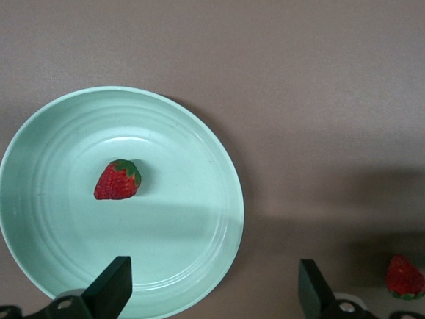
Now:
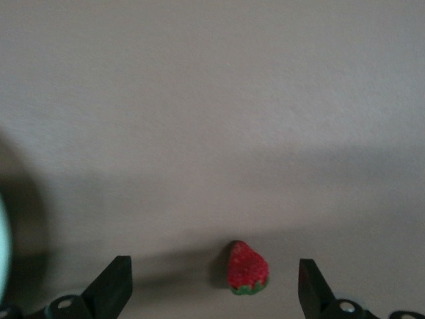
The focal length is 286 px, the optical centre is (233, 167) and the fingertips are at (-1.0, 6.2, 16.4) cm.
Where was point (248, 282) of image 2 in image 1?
[412, 291]
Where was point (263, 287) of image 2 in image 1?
[422, 296]
